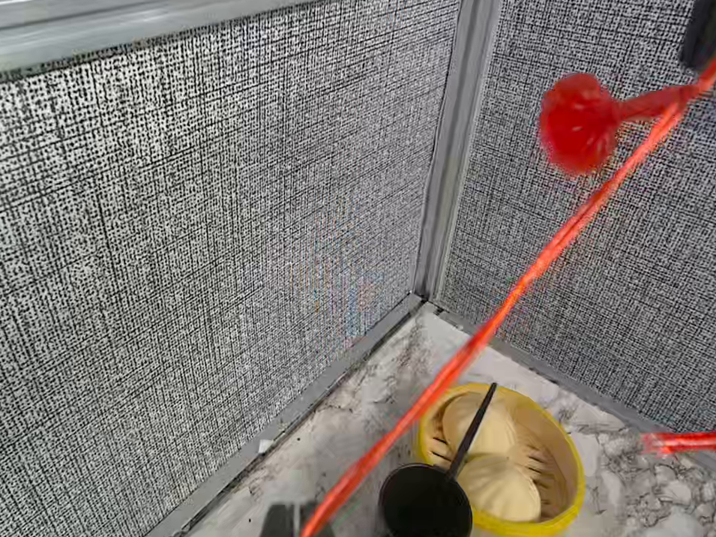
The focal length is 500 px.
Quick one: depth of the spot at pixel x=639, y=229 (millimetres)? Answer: 650
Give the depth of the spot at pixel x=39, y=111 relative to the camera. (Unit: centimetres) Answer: 27.6
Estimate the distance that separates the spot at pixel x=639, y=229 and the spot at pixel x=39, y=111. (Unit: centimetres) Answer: 64.0
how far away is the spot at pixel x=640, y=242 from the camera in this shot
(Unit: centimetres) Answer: 65.5
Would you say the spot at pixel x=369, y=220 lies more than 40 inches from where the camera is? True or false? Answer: False.
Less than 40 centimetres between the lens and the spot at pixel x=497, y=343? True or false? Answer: False.
